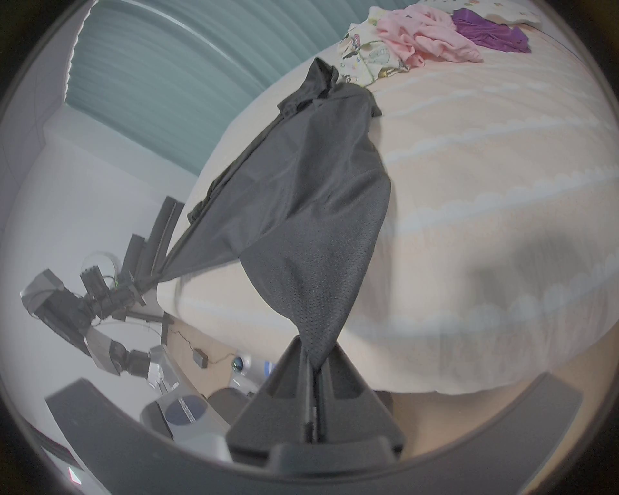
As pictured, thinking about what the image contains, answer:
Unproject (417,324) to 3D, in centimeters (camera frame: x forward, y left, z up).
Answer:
(9.2, -7.1, -5.0)

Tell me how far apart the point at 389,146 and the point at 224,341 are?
0.321m

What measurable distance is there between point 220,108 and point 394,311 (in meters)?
2.086

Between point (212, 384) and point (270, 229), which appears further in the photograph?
point (212, 384)

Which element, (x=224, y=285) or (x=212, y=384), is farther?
(x=212, y=384)

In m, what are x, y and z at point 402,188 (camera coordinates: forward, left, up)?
(0.128, -0.081, 0.052)

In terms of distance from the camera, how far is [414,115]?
0.458 ft

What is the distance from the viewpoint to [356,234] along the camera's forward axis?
0.392ft

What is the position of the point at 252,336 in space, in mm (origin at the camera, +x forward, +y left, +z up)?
(173, 65, -102)

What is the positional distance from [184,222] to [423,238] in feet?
2.710

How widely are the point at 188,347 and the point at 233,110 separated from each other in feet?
7.578

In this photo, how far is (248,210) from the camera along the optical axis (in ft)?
0.835

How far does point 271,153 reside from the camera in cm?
29.8

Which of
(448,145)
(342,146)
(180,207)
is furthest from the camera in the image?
(180,207)

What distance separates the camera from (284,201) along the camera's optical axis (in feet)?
0.651

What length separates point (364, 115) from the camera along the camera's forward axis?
0.538ft

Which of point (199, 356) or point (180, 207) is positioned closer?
point (199, 356)

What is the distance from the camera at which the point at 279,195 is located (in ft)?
0.710

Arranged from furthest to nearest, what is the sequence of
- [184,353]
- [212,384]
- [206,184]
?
[184,353], [212,384], [206,184]

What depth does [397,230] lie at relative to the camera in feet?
0.394

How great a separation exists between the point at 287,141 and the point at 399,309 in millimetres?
314

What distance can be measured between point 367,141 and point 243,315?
0.798ft

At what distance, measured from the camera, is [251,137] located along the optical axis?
46.4 centimetres
